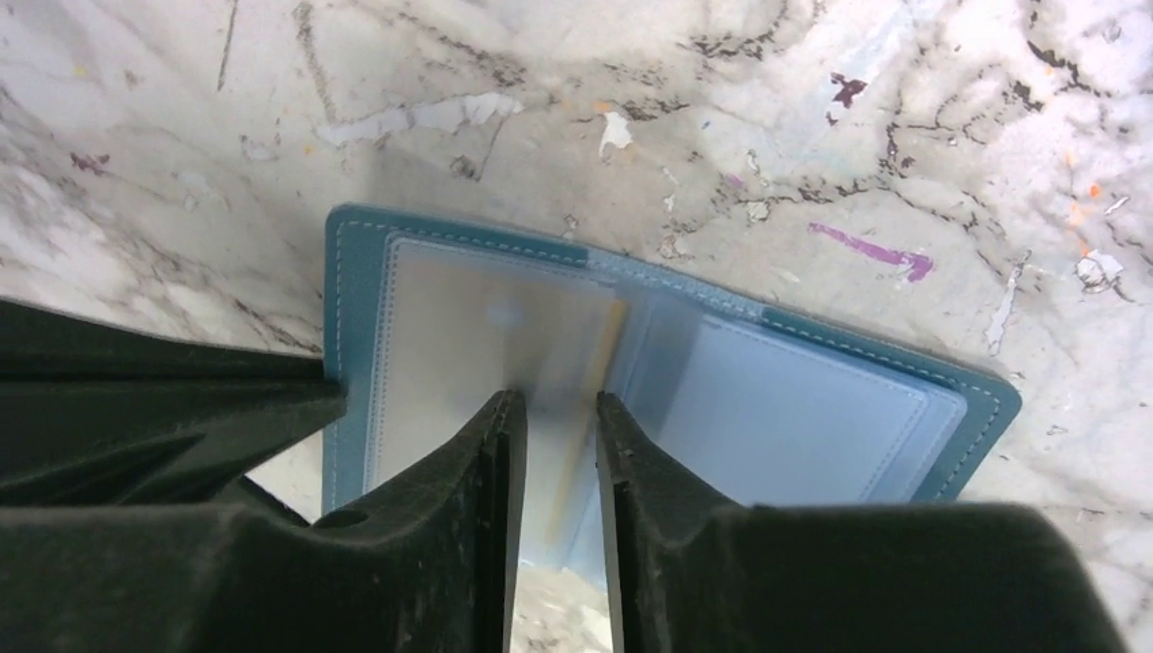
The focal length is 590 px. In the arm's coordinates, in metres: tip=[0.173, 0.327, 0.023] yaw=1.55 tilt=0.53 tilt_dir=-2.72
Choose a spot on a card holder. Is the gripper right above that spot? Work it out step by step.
Card holder: pixel (811, 415)
Where the gripper would land: (563, 397)
Error right in the image ≈ 0.061 m
Error up in the image ≈ 0.001 m
Image right, in the arm's axes = (cos(yaw), sin(yaw)) = (cos(1.55), sin(1.55)) = (0.021, 1.000)
Image up, in the arm's axes = (-sin(yaw), cos(yaw)) = (-1.000, 0.021)
Move = error right × image right + error up × image up = 0.061 × (0.021, 1.000) + 0.001 × (-1.000, 0.021) = (0.000, 0.061) m
Goal = tip + move = (0.173, 0.327) + (0.000, 0.061) = (0.173, 0.388) m
Length of the move = √(0.000² + 0.061²) = 0.061 m
Lined up (within 0.02 m)? 0.061 ≥ 0.02, so no
